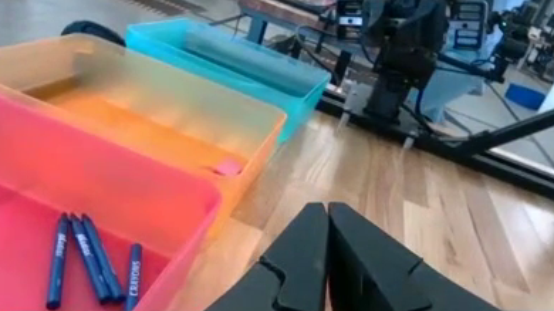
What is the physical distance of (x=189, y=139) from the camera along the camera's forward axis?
511mm

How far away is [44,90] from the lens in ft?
1.59

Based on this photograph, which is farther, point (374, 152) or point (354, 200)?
point (374, 152)

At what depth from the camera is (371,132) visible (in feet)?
2.37

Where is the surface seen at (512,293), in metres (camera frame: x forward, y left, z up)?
(0.436, -0.227, -0.133)

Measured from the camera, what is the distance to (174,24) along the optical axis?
70.5 centimetres

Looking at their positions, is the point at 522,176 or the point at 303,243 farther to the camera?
the point at 522,176

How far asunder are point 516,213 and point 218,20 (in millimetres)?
4125

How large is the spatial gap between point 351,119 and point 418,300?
2.214 ft

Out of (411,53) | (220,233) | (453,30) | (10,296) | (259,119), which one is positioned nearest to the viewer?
(10,296)

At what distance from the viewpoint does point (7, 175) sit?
0.35 meters

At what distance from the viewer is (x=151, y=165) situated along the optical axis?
0.33 metres

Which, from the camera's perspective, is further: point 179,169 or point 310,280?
point 179,169

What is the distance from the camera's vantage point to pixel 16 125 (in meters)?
0.34

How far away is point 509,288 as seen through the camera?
44.2 centimetres

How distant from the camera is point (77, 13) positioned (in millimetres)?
3621

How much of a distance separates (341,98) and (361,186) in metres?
0.28

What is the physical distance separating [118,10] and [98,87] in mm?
3784

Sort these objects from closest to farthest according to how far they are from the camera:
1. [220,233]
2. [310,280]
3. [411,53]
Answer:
[310,280] < [220,233] < [411,53]

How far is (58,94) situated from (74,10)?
140.64 inches

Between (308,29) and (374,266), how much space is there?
1752 millimetres

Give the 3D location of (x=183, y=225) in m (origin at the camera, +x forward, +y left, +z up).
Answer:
(0.331, 0.066, -0.049)

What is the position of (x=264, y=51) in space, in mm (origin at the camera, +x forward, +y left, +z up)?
(738, 19, 167)
